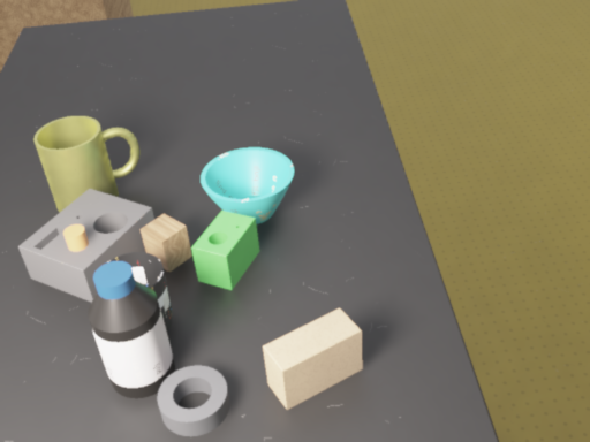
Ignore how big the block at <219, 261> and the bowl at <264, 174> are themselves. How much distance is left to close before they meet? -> 10 mm
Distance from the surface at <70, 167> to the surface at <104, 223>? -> 75 mm
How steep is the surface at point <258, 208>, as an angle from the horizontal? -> 64°
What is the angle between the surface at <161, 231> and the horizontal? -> 0°
